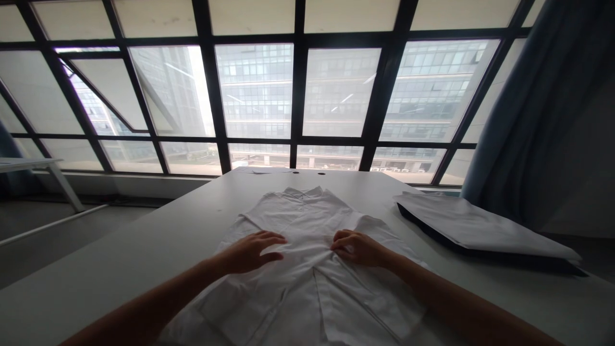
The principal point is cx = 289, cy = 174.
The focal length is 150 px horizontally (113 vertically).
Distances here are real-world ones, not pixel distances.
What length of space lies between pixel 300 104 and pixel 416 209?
147.4 centimetres

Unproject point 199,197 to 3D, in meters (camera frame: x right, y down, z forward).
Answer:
(-0.442, 0.150, 0.757)

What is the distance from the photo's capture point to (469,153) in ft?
8.015

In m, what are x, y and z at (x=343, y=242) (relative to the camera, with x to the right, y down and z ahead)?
(0.130, 0.216, 0.368)

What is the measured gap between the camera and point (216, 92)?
61.08 inches

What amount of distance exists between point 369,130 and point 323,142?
478 millimetres

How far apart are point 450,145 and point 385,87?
1174 mm

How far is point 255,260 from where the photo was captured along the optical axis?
11.81 inches

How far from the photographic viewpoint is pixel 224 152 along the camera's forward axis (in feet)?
6.177

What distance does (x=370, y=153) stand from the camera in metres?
1.727

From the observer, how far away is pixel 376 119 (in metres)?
1.543

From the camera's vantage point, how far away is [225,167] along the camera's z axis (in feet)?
6.536

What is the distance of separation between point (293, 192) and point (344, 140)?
1.328 meters

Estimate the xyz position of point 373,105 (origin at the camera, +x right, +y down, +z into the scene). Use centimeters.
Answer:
(81.2, -88.9, 148.8)

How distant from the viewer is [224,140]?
1.802 metres

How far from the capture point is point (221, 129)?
1.727 meters

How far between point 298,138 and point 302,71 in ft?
2.511
